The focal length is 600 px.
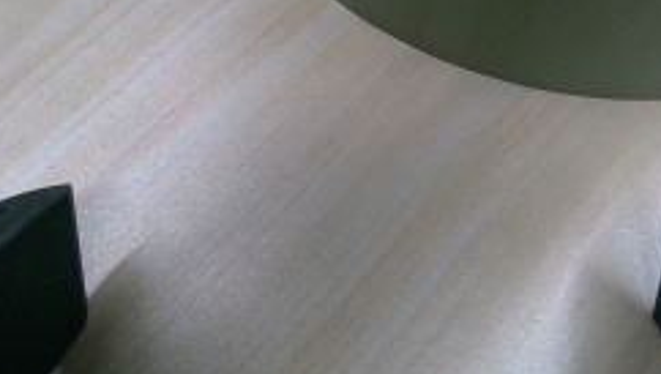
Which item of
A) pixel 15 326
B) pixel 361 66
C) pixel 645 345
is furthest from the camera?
pixel 361 66

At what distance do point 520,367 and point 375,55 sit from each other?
6.3 centimetres

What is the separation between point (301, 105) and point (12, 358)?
6.6cm

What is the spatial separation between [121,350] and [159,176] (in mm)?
31

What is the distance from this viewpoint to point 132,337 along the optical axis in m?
0.10

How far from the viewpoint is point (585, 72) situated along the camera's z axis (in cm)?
10.8

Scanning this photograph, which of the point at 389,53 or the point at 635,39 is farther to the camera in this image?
the point at 389,53

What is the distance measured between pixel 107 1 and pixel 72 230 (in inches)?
2.49

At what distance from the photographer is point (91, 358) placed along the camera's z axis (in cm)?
9.3

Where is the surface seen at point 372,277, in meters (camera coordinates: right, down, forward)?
(0.007, 0.015, 0.100)

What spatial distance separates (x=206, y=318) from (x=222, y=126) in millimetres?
36

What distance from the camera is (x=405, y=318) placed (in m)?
0.10

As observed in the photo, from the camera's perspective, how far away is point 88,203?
104 mm

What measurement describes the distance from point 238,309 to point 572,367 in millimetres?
54

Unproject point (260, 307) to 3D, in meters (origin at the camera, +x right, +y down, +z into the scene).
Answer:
(-0.011, 0.020, 0.097)

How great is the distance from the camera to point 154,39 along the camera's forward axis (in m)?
0.12

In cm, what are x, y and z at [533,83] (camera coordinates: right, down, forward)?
(3.9, -2.0, 11.4)

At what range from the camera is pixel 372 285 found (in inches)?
3.92

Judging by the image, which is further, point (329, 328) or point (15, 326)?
point (329, 328)

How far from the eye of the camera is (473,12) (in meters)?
0.10

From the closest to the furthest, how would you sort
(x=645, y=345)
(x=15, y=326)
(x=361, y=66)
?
(x=15, y=326) → (x=645, y=345) → (x=361, y=66)

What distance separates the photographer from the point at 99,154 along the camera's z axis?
0.11m
